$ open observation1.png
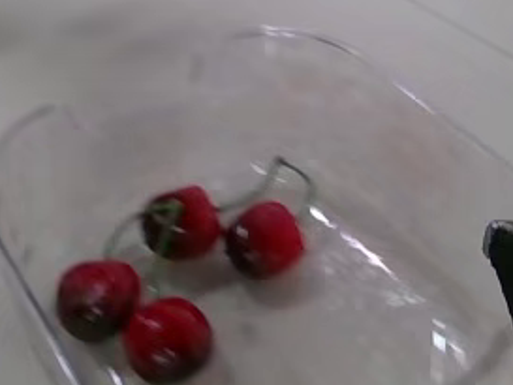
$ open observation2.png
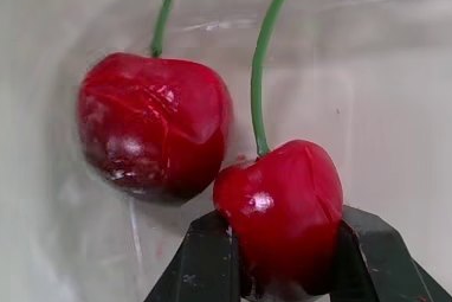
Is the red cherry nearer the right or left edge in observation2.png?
left
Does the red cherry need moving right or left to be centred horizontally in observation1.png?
right
